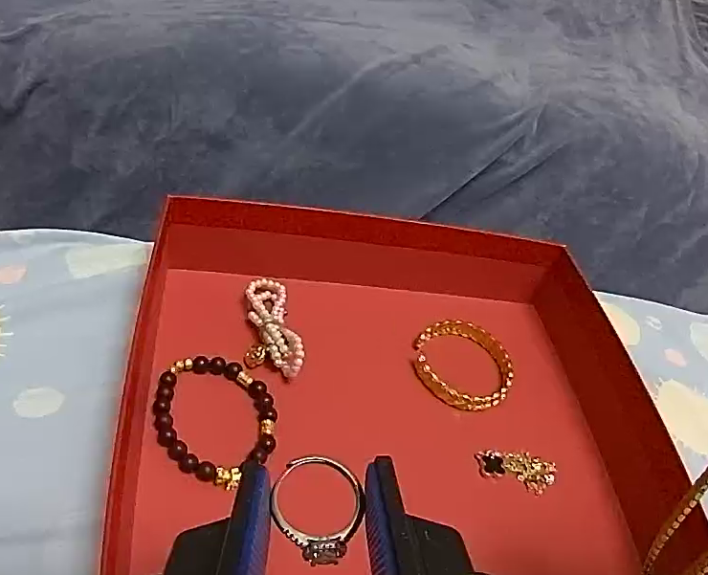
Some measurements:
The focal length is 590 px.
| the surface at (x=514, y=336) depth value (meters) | 0.35 |
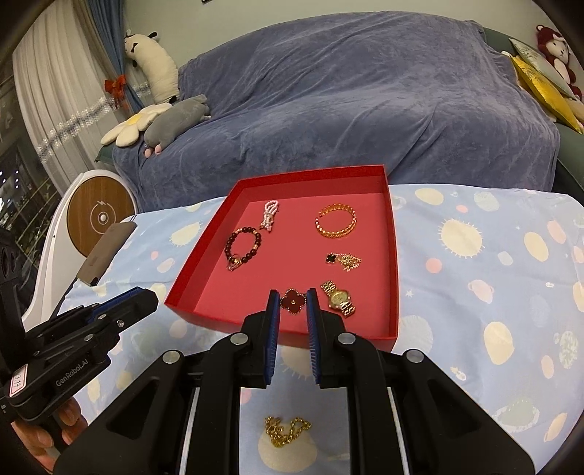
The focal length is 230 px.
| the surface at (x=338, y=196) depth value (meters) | 0.34 |
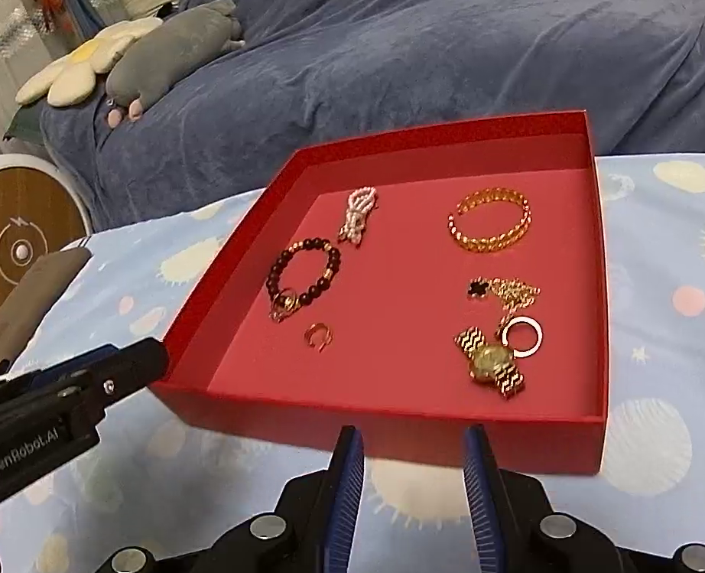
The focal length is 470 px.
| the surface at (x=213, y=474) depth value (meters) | 0.24 |
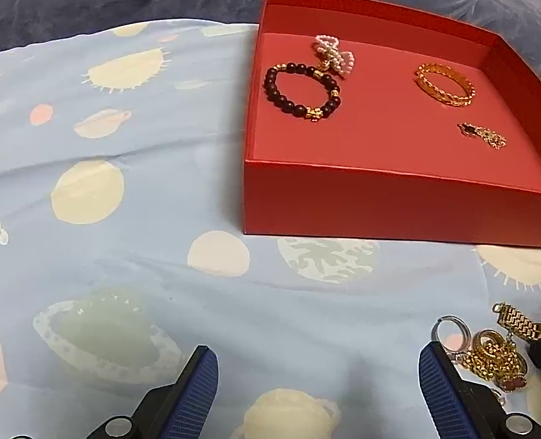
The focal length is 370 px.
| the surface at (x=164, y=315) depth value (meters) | 0.15 |
